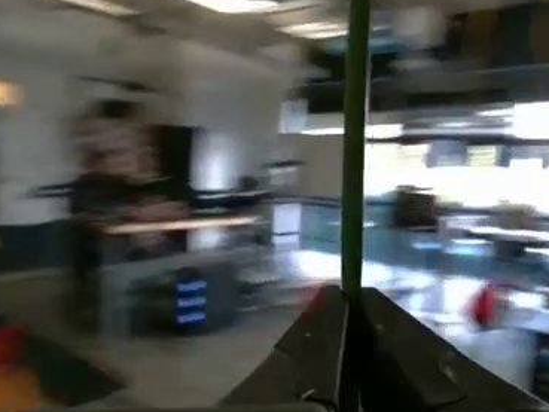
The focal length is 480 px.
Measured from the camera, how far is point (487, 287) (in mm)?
3929

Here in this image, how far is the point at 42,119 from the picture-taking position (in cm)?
375.0

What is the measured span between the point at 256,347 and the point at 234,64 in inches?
98.30

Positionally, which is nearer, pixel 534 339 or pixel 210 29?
pixel 534 339

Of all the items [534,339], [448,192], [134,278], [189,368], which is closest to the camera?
[534,339]

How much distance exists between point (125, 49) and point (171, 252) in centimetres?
168.6

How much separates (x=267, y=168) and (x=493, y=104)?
2.12m

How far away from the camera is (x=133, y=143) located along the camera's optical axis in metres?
4.00

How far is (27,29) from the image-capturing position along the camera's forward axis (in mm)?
3734

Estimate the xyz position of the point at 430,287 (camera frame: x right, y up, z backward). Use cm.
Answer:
(138.6, -72.6, -416.2)

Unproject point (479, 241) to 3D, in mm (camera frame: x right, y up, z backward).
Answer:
(1775, -308, -4041)

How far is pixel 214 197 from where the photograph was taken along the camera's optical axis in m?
4.24

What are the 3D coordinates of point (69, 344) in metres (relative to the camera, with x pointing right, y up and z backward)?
(-1.374, -0.932, -3.281)

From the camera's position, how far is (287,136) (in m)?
4.62

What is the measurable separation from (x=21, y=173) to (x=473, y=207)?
3.63m

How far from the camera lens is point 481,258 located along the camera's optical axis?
4.01 metres

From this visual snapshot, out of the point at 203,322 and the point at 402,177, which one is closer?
the point at 203,322

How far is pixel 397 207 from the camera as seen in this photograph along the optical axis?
14.413 feet

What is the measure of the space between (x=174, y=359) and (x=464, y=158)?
294.6 cm

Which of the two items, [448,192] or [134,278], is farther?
[448,192]

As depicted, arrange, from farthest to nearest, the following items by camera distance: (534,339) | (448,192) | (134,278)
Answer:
(448,192)
(134,278)
(534,339)

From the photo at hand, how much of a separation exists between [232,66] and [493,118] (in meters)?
2.37

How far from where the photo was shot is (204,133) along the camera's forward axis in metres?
4.25
